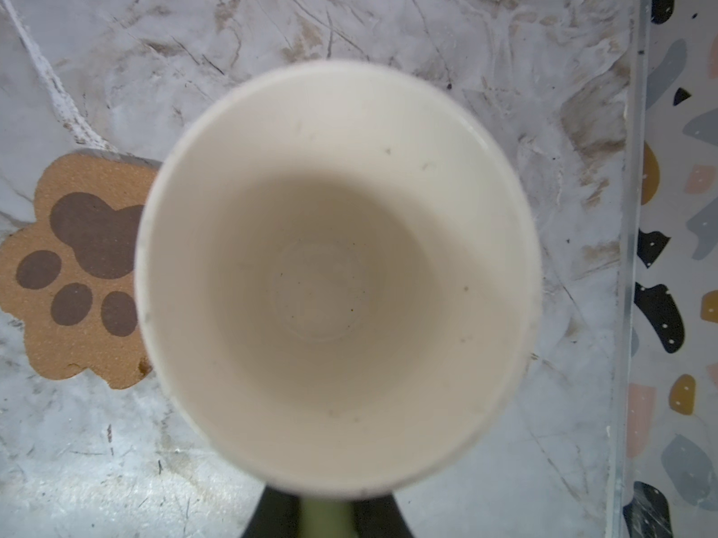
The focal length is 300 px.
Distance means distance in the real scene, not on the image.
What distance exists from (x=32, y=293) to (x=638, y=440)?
43.4 centimetres

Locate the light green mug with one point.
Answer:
[335, 279]

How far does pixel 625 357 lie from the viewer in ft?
0.91

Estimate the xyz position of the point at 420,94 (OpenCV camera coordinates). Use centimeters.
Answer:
(1.2, -3.3, 6.3)

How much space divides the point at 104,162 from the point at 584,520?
14.16 inches

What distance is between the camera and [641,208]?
28.1cm

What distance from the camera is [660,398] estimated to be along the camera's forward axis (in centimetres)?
25.5

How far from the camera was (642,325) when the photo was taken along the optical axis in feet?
0.89

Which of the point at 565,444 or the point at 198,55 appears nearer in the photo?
the point at 198,55

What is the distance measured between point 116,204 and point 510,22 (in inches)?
10.66

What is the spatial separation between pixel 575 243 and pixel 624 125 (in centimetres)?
8.3

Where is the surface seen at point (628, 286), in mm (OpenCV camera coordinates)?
(221, 14, 278)

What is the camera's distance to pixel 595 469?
213 mm

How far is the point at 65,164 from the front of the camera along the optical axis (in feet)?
0.51

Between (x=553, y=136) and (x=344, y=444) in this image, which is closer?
(x=344, y=444)

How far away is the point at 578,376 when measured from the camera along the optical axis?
213 mm

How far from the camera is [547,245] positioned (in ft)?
0.69

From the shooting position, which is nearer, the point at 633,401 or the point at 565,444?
the point at 565,444
